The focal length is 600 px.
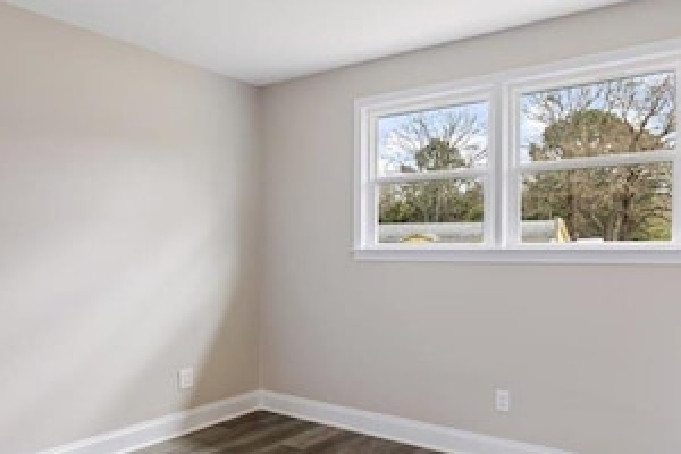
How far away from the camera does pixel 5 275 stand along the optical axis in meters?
2.75

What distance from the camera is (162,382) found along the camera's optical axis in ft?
12.2

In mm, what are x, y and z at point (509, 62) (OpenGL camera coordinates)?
(908, 950, -3793)

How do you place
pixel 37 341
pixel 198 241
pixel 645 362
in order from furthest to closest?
pixel 198 241, pixel 645 362, pixel 37 341

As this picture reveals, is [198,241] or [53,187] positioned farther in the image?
[198,241]

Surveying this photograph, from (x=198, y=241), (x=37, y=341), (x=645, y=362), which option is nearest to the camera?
(x=37, y=341)

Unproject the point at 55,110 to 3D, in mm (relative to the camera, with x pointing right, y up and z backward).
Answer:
(-1578, 649, -3032)

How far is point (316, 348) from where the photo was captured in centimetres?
438

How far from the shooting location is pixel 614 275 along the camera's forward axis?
11.5 feet

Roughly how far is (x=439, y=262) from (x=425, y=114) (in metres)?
0.98

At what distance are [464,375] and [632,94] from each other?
5.87 ft

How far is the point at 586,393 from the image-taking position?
356 centimetres

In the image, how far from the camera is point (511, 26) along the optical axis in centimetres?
375

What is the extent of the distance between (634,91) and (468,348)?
1.65 meters

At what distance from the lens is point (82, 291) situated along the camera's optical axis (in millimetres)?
3175

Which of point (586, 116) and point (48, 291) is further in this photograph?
point (586, 116)

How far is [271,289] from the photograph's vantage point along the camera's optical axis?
4.61 meters

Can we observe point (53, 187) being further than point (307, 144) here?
No

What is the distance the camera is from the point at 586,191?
367 centimetres

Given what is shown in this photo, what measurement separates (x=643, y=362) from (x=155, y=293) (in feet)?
8.77

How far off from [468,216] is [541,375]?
1.00m

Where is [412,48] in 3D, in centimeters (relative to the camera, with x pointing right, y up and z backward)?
(39, 113, -402)

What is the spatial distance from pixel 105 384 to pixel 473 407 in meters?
2.20
